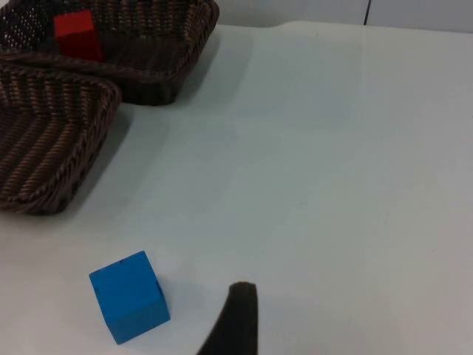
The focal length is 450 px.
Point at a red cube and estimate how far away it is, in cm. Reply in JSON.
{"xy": [76, 35], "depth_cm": 58.4}
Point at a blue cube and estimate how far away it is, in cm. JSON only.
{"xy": [130, 296], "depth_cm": 37.1}
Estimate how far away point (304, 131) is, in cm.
56.1
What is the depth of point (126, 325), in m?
0.374
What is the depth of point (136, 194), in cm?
50.0
